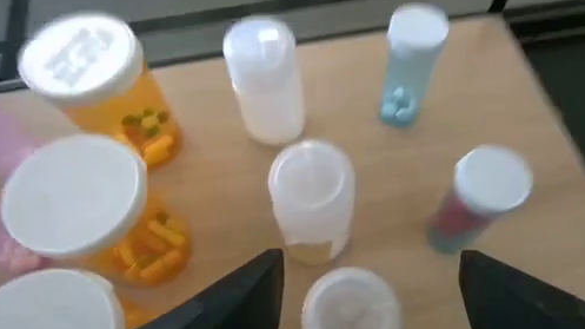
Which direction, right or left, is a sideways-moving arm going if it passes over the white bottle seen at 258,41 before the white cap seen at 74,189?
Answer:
left
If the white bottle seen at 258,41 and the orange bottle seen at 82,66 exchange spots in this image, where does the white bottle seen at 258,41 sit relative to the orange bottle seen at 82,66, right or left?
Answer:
left
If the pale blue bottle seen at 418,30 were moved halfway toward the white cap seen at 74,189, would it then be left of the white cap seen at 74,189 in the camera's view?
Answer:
no
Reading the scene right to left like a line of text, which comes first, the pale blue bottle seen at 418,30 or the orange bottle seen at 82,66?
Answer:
the pale blue bottle
